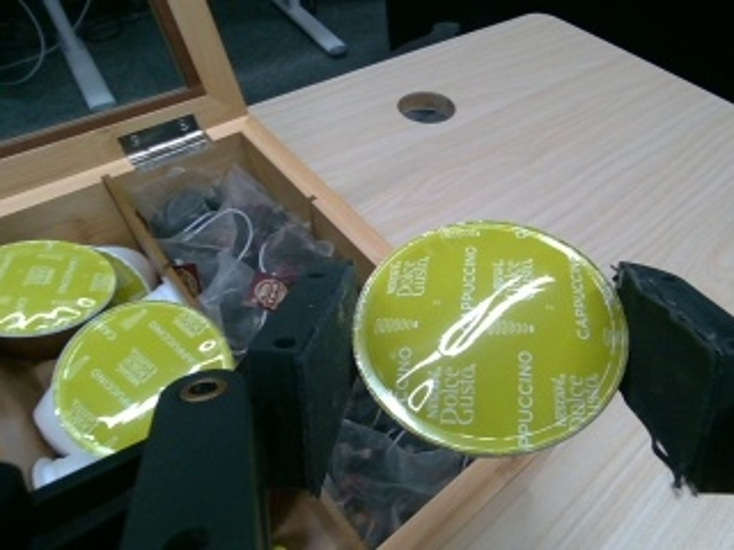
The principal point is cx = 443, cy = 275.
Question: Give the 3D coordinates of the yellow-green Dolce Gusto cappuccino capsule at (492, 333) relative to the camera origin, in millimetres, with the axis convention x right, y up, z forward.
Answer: [8, -10, 82]

